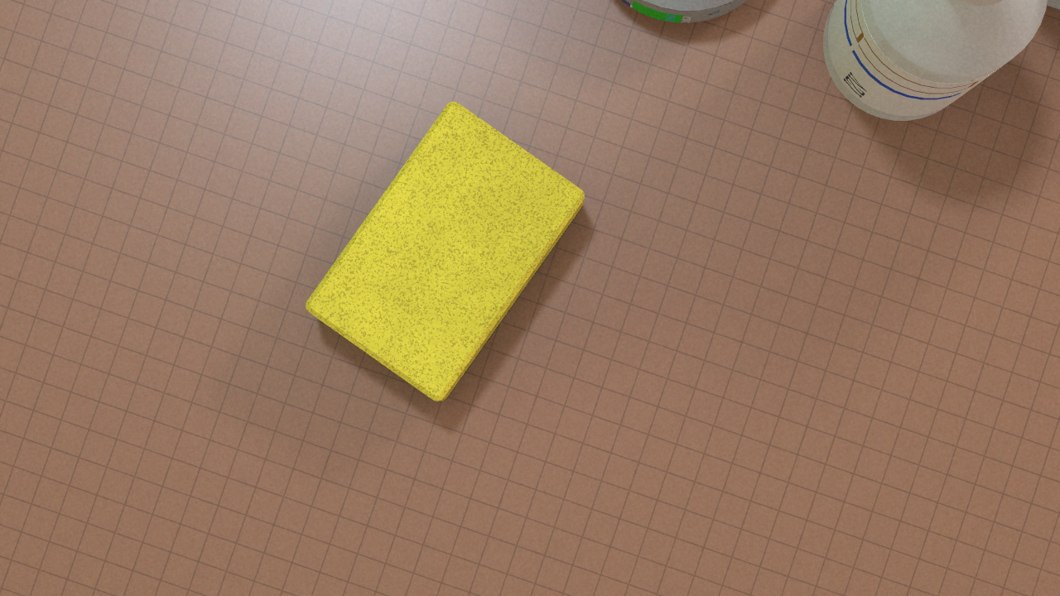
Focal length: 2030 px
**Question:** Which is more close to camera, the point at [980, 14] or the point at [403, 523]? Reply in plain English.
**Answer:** The nearer to the camera, of the point at [980, 14] and the point at [403, 523], is the point at [980, 14].

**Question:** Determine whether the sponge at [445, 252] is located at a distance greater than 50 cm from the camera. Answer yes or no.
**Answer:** yes

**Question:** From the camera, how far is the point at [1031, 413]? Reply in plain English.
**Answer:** The range from the camera to the point at [1031, 413] is 86.7 cm.

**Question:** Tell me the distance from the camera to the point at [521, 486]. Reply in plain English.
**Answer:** The distance from the camera to the point at [521, 486] is 86.5 cm.

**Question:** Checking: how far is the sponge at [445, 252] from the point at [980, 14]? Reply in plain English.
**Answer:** The vector from the sponge at [445, 252] to the point at [980, 14] has a length of 23.7 cm.

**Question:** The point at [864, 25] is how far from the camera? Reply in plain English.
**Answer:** The distance between the camera and the point at [864, 25] comes out to 77.6 cm.

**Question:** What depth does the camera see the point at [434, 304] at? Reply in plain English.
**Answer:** The camera is separated from the point at [434, 304] by 83.0 cm.

